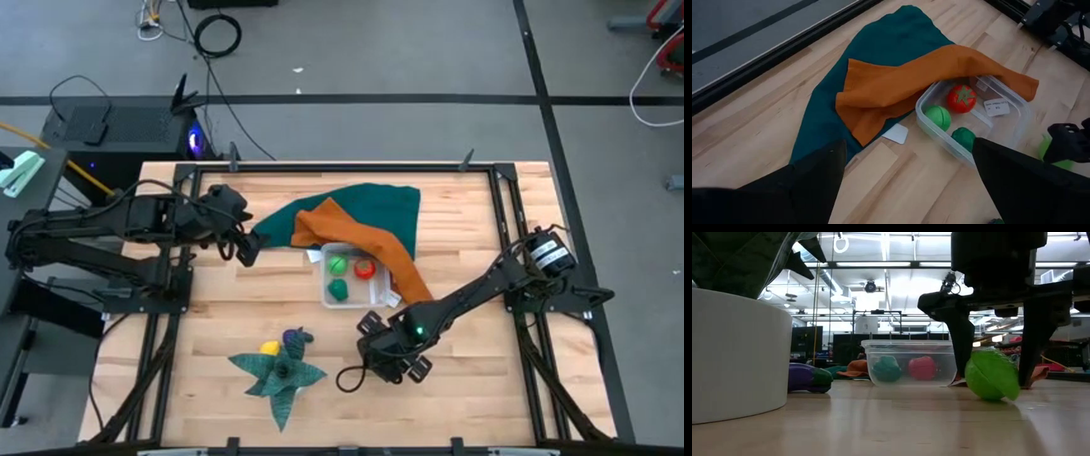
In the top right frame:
**Tell me the along-axis distance from the gripper's tips to the teal cloth at pixel (871,56).
Options: 35 centimeters | 20 centimeters**
35 centimeters

**The teal cloth at pixel (871,56) right of the gripper?
Options: No | Yes**
No

